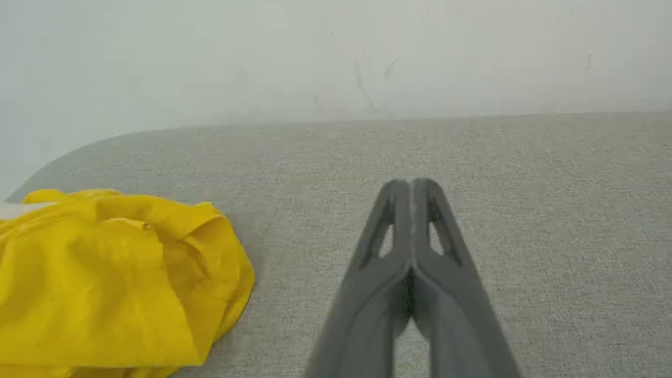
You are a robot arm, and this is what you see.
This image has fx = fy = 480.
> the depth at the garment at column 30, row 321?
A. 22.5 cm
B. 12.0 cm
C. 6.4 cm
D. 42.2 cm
A
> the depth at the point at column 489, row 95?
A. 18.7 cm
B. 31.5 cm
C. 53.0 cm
C
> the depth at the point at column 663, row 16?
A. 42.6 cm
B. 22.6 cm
A
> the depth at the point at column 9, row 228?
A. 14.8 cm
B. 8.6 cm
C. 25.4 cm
C
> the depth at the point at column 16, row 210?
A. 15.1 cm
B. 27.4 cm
B
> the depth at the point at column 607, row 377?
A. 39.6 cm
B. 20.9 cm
B
